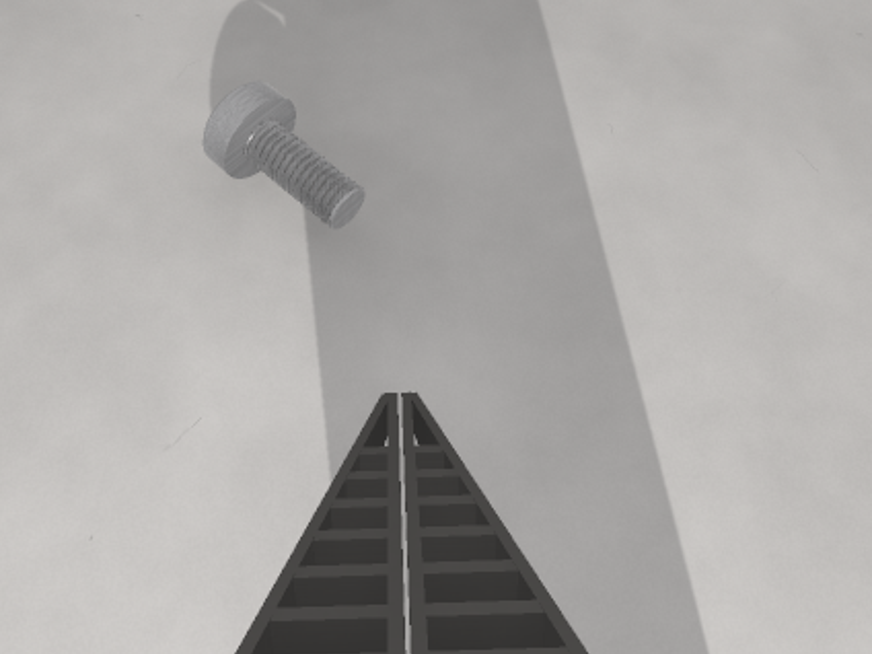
If the gripper moves 9 in in the direction it points, is it still short of the bolt, or not?
Answer: No.
Tool tip moves 5 in along its heading. Still short of the spot at (163, 301) afterwards?
Answer: No.
Straight-line distance, gripper fingertips to the spot at (408, 19) (inches)? A rough figure will do. Digits only.
Answer: 7
Does the direction the gripper faces take it within 1 in of the spot at (163, 301)?
Answer: No.
